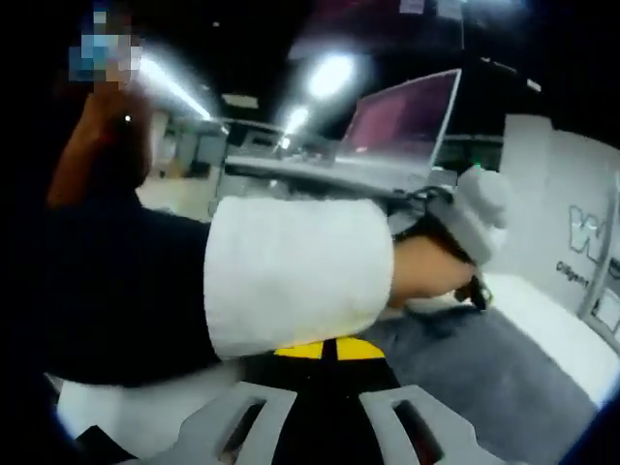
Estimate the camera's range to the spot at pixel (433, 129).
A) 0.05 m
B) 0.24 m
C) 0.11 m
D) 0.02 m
B
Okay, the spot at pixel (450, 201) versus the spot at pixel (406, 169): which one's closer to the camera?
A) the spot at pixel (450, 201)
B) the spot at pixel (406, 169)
A
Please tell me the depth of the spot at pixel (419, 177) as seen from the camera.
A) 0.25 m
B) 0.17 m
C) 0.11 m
A
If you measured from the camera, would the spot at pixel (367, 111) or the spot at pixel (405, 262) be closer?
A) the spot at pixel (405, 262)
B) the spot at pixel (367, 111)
A
